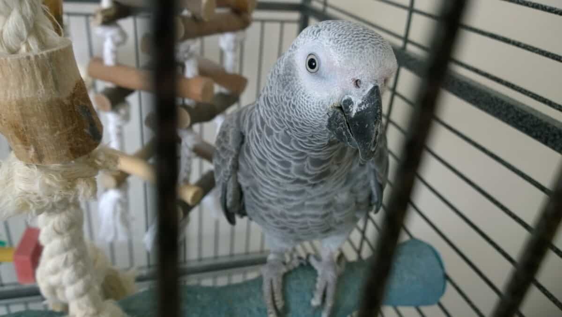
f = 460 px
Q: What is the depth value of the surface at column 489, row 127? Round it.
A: ~30 centimeters
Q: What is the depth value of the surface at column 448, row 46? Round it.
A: ~12 centimeters
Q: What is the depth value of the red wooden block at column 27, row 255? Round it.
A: ~33 centimeters
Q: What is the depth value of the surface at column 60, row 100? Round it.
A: ~17 centimeters
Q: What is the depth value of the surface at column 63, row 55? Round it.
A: ~17 centimeters
